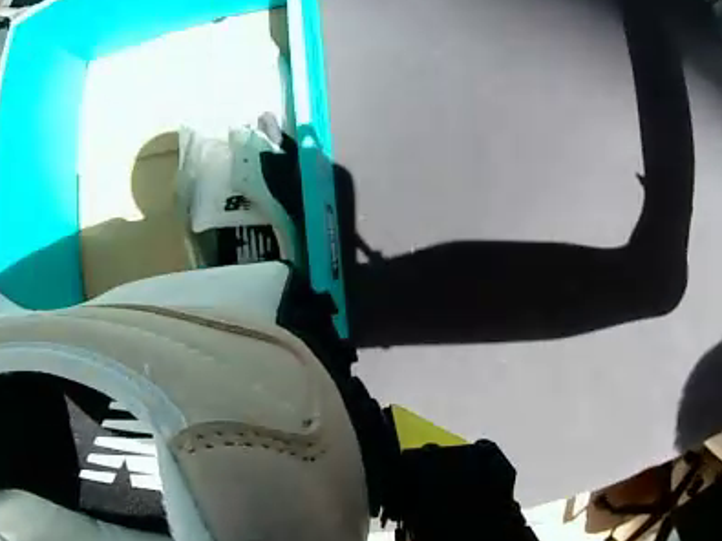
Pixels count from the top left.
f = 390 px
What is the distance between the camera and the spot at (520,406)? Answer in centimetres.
36.4
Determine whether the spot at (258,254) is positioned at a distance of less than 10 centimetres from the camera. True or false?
false
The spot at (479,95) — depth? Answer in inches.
13.4
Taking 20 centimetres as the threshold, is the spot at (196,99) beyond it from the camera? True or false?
true
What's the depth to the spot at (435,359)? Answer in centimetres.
36.1
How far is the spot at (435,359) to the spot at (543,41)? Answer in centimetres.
35.8
